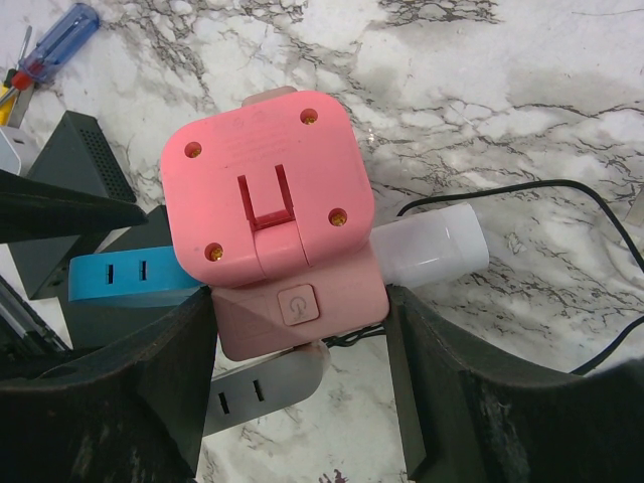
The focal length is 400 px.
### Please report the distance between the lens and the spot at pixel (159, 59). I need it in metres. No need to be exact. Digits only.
0.32

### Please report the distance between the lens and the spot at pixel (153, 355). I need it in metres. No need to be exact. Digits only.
0.09

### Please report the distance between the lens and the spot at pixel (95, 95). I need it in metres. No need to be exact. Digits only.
0.36

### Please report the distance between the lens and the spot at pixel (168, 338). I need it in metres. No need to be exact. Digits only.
0.10

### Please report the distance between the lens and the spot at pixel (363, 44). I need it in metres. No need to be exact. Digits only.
0.24

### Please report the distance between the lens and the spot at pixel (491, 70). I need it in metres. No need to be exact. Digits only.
0.21

